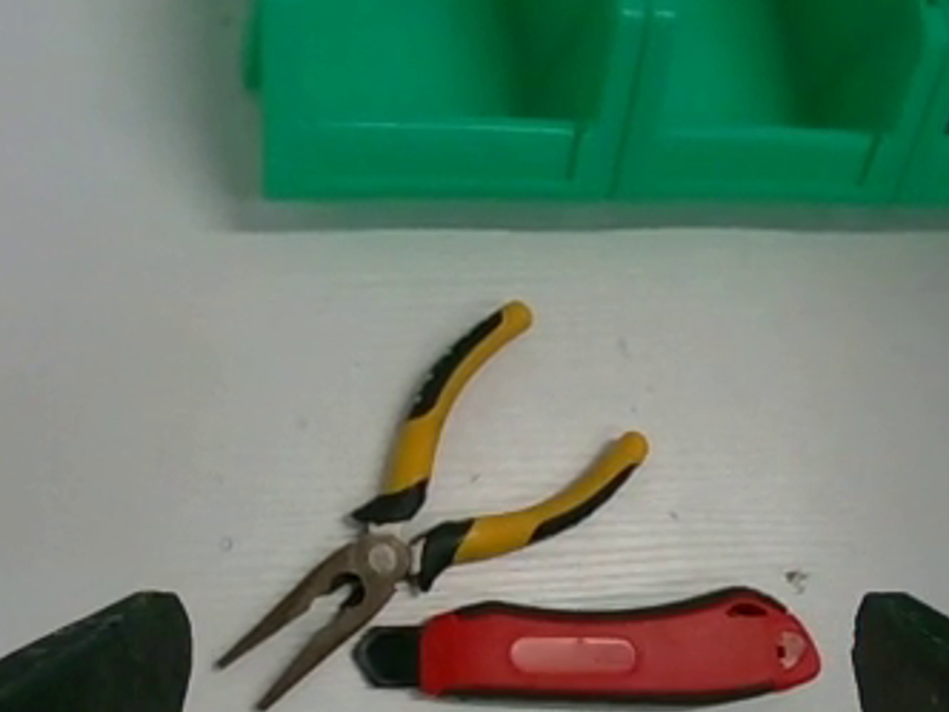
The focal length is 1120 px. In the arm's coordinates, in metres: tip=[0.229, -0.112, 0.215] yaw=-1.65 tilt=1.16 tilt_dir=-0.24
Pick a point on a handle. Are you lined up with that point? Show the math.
Handle: at (461, 541)
Where the gripper would land, going straight down: (312, 705)
Offset right in the picture: about 0.044 m
Offset up in the picture: about 0.053 m
Picture right, in the arm's axes = (cos(yaw), sin(yaw)) = (cos(-1.65), sin(-1.65)) = (-0.079, -0.997)
Picture up, in the arm's axes = (-sin(yaw), cos(yaw)) = (0.997, -0.079)
Move = offset right * picture right + offset up * picture up = 0.044 * (-0.079, -0.997) + 0.053 * (0.997, -0.079) = (0.049, -0.048) m
New position = tip + move = (0.229, -0.112) + (0.049, -0.048) = (0.278, -0.160) m
Distance to move = sqrt(0.049^2 + (-0.048)^2) = 0.069 m
Lined up (within 0.02 m)? 0.069 >= 0.02, so no
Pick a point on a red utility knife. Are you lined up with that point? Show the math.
Red utility knife: at (721, 647)
Where the gripper would land, going straight down: (312, 705)
Offset right in the picture: about 0.134 m
Offset up in the picture: about 0.020 m
Picture right, in the arm's axes = (cos(yaw), sin(yaw)) = (cos(-1.65), sin(-1.65)) = (-0.079, -0.997)
Picture up, in the arm's axes = (-sin(yaw), cos(yaw)) = (0.997, -0.079)
Move = offset right * picture right + offset up * picture up = 0.134 * (-0.079, -0.997) + 0.020 * (0.997, -0.079) = (0.009, -0.135) m
New position = tip + move = (0.229, -0.112) + (0.009, -0.135) = (0.238, -0.247) m
Distance to move = sqrt(0.009^2 + (-0.135)^2) = 0.135 m
Lined up (within 0.02 m)? 0.135 >= 0.02, so no
